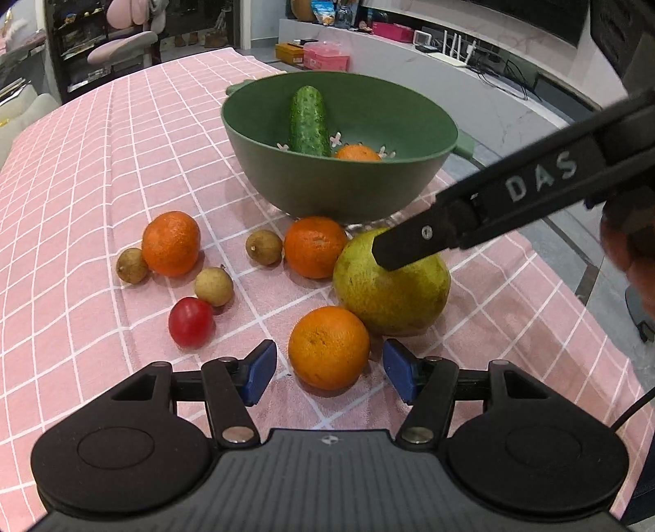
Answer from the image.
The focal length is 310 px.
In this shot, the vertical image direction of the colander near 340,192 with respect to the big yellow-green pear near 393,295 is up.
Since the red cherry tomato near 191,322 won't move, the big yellow-green pear near 393,295 must go to the left in the image to meet it.
Horizontal move in the image needed to bring the red cherry tomato near 191,322 to the colander near 340,192: right.
The move from the red cherry tomato near 191,322 to the orange near 328,352 in camera left/right, up/down and forward/back is 8 cm right, 1 cm down and 3 cm back.
